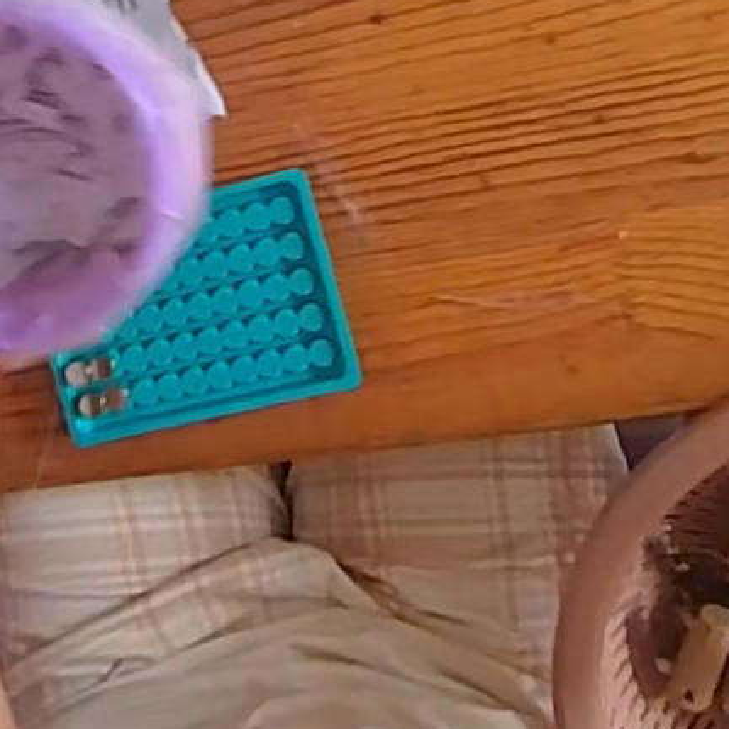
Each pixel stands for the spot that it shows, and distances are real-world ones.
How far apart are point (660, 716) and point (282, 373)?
25.8 cm

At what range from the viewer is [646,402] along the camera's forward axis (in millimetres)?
433

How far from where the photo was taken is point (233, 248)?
0.42m

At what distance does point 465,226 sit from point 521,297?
1.46 inches

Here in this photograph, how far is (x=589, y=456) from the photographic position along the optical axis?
0.51 meters

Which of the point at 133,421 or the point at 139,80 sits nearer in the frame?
the point at 139,80

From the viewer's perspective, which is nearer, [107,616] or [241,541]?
[107,616]

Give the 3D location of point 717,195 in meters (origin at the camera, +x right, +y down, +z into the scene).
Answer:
(0.139, -0.068, 0.405)

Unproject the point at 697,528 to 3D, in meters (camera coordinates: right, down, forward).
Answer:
(0.160, 0.076, 0.527)

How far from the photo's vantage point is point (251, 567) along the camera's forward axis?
0.49 meters

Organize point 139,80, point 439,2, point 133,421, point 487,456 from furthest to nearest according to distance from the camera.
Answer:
1. point 487,456
2. point 133,421
3. point 439,2
4. point 139,80

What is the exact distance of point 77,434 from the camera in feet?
1.44

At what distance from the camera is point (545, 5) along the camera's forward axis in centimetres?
38.8

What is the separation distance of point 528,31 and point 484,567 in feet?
0.81

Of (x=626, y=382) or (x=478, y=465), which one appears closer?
(x=626, y=382)

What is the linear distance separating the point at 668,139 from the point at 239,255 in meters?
0.18

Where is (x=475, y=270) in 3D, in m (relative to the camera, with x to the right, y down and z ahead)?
(0.046, -0.040, 0.421)

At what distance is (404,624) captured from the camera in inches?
19.66

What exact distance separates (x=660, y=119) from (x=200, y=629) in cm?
31.0

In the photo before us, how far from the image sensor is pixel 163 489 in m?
0.50

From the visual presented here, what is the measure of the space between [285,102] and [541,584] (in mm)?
254

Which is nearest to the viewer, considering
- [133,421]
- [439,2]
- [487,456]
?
[439,2]

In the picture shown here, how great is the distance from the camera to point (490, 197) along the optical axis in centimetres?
41.4
